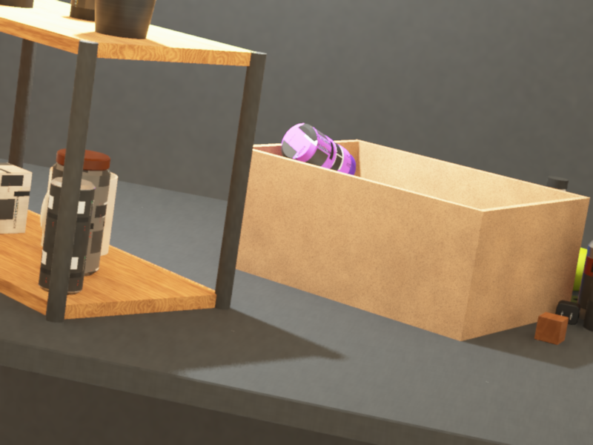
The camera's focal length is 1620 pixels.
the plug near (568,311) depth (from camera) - 224cm
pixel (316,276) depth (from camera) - 219cm
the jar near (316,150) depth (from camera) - 227cm
